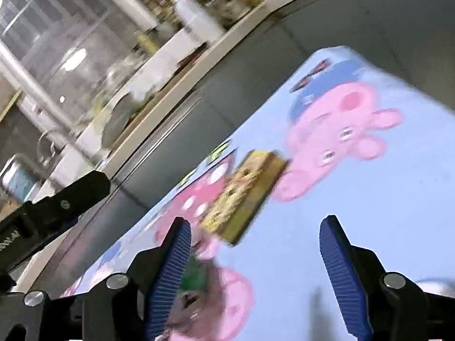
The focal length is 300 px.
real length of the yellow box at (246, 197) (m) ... 0.12
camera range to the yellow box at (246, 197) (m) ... 0.33
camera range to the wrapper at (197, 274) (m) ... 0.28
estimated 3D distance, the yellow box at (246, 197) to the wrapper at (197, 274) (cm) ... 10
